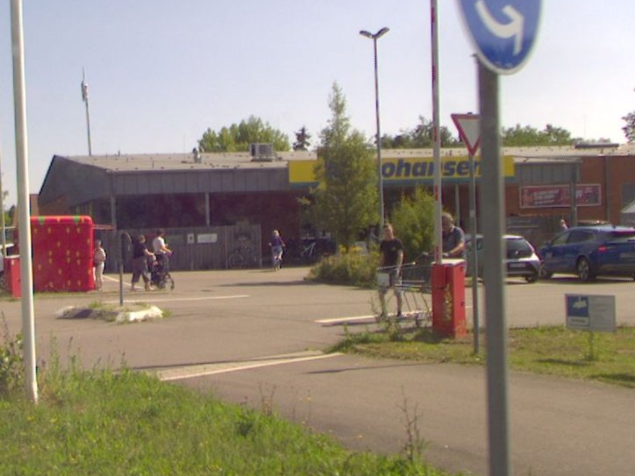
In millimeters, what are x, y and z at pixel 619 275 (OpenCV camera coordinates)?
(8526, 1053, 27664)

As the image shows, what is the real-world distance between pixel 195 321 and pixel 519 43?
12964 mm

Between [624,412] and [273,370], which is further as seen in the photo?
[273,370]

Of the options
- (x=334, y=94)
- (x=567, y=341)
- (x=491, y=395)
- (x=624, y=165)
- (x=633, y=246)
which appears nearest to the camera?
(x=491, y=395)

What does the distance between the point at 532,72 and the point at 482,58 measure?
152mm

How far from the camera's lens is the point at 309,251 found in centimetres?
4532

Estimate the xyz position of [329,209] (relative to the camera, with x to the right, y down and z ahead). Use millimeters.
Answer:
(325, -995, 32044)

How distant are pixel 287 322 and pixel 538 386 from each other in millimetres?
6450

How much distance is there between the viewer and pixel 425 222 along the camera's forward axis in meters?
27.7

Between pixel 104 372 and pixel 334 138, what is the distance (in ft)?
77.5

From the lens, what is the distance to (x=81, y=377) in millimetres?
8121

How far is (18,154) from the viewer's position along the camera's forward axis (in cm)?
719

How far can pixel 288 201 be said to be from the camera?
157 feet

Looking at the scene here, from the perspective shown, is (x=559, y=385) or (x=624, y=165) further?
(x=624, y=165)

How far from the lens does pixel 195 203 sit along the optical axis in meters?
45.9

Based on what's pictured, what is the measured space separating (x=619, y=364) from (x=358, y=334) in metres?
3.87

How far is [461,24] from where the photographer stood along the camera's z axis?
2258mm

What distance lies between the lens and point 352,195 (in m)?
32.1

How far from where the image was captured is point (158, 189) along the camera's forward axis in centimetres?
3936

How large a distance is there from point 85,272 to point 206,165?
65.5 feet

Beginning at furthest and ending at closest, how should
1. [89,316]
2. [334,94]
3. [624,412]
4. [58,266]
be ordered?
[334,94] > [58,266] > [89,316] > [624,412]

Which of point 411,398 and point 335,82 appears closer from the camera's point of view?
point 411,398

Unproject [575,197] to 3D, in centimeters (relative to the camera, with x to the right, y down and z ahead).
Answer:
(1268, -199, 4771)
